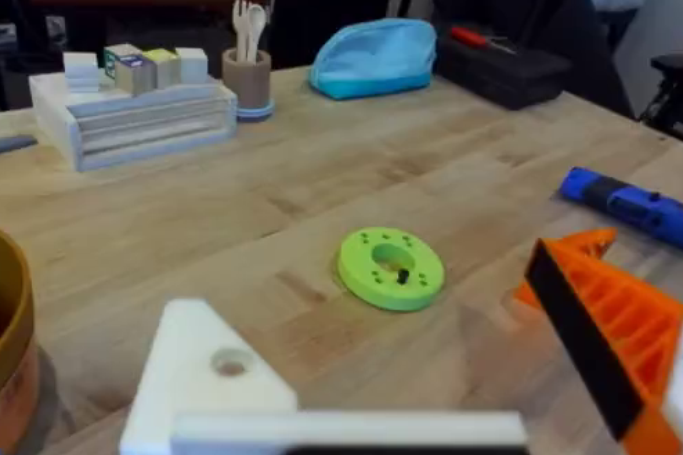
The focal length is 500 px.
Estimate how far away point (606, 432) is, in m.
0.340
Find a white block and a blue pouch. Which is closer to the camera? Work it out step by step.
White block: pixel (194, 60), depth: about 54.5 cm
Blue pouch: pixel (375, 58), depth: about 72.7 cm
Comparison: 54.5 < 72.7
Closer: white block
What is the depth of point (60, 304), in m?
0.355
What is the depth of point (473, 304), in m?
0.421
